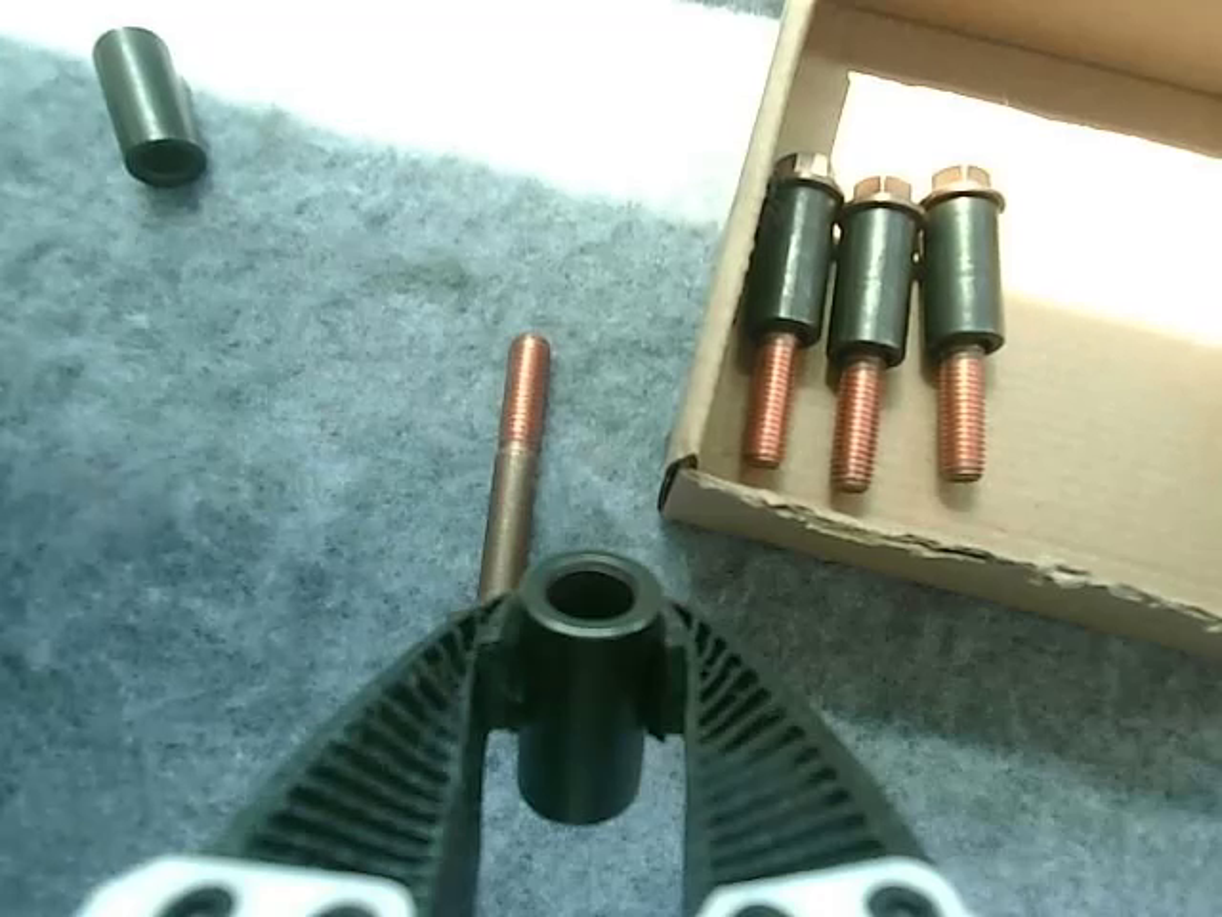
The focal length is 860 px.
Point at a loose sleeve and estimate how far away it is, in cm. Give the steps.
Pixel: (151, 106)
Edge pixels: (111, 118), (190, 94)
Size in pixels = sqrt((190 - 111)^2 + (118 - 94)^2) = 83 px
Physical size ≈ 1.8 cm
Depth = focal length * physical size / size in pixels = 860 * 1.8 / 83 = 18.7 cm
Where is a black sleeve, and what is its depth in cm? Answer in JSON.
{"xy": [577, 690], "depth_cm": 11.3}
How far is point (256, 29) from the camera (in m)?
0.226
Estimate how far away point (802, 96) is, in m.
0.229
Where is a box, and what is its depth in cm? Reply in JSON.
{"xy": [1146, 440], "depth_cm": 20.8}
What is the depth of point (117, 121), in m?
0.202
